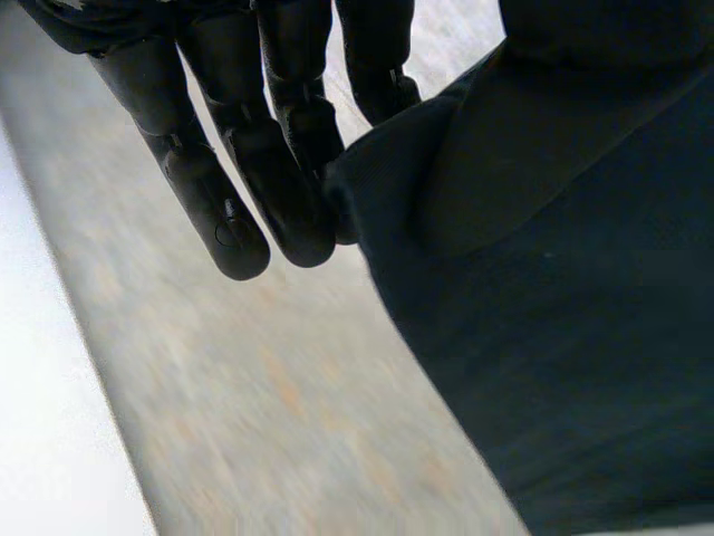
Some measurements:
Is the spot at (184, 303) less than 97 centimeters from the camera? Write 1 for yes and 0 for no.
1
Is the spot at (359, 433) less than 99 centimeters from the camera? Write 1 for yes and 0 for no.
1
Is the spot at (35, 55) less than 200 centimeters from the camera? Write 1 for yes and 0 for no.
1
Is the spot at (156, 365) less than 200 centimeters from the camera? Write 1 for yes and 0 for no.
1
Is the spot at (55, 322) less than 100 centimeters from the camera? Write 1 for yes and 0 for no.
1
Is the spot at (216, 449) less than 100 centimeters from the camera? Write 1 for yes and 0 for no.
1
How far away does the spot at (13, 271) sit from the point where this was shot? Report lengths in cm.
66.8 centimeters
